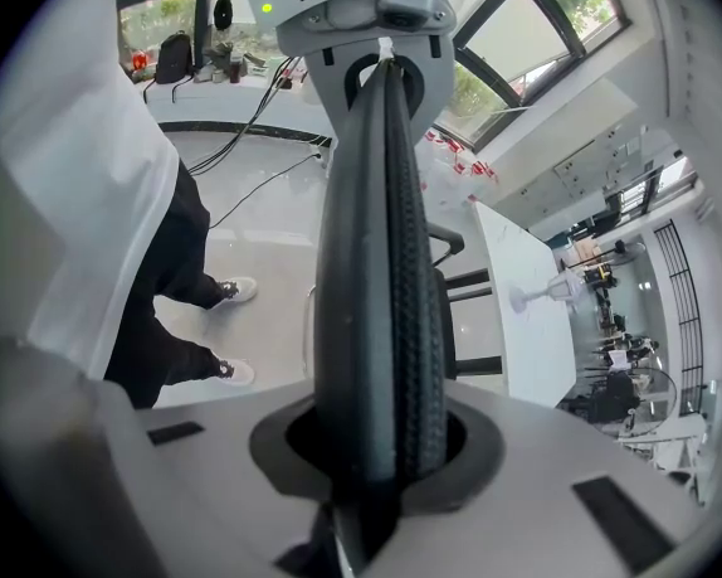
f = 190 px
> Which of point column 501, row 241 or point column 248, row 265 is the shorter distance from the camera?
point column 501, row 241
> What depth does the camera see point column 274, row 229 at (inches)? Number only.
41.0
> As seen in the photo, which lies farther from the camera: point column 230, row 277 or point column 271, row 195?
point column 271, row 195
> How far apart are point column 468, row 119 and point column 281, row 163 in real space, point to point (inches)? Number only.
71.1
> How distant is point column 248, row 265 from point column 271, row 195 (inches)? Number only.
18.7
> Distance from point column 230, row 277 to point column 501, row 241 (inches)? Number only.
47.7
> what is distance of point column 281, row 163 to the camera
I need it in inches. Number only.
44.9
